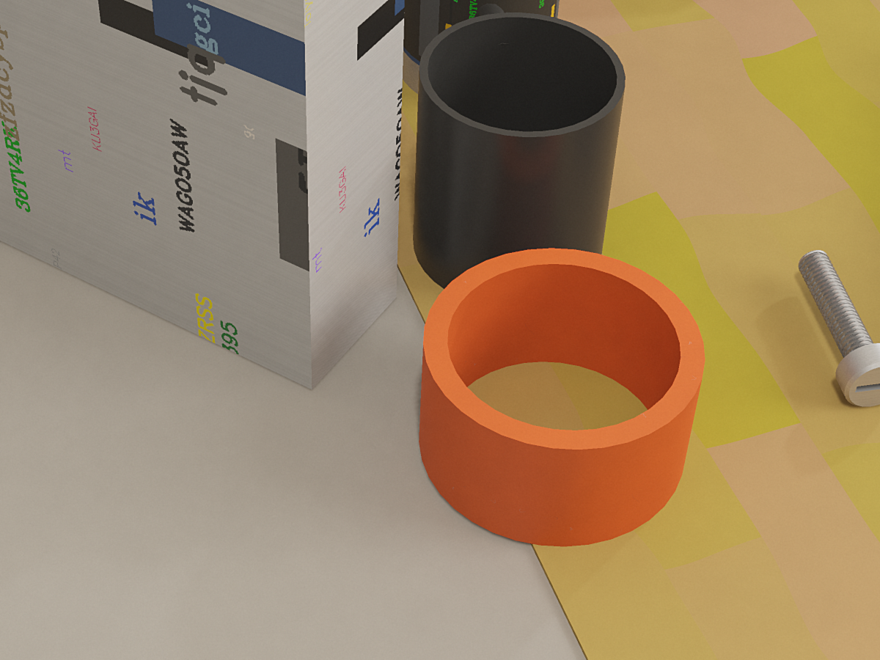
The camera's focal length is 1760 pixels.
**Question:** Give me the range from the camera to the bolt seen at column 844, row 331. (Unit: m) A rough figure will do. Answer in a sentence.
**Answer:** The z-distance from the camera to the bolt seen at column 844, row 331 is 0.63 m.

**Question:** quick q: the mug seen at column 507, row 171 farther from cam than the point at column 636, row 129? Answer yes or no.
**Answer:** no

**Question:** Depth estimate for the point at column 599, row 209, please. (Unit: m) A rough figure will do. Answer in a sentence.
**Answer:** The z-distance from the camera to the point at column 599, row 209 is 0.64 m.

